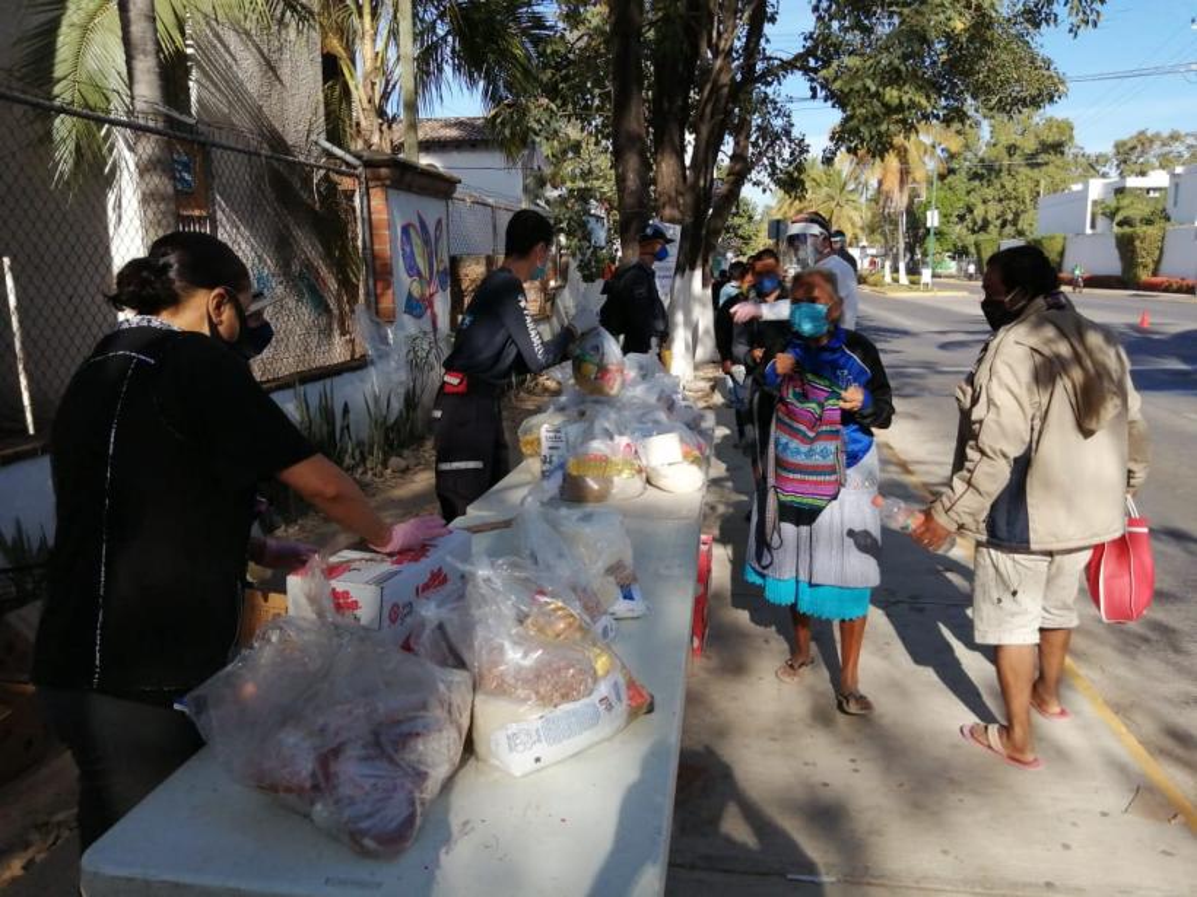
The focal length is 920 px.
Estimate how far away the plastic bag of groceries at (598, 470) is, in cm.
360.5
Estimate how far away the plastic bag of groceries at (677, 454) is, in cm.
377.0
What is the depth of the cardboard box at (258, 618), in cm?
220.9
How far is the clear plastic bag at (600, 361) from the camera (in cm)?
443.8
